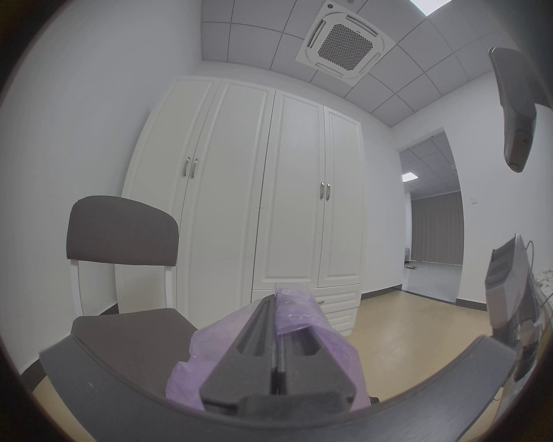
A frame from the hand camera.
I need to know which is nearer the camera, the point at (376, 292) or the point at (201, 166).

point at (201, 166)

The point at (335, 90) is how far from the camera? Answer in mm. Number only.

1691

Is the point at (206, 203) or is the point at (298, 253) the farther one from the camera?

point at (298, 253)

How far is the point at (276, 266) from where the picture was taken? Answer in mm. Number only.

798

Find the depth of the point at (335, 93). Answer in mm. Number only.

1749

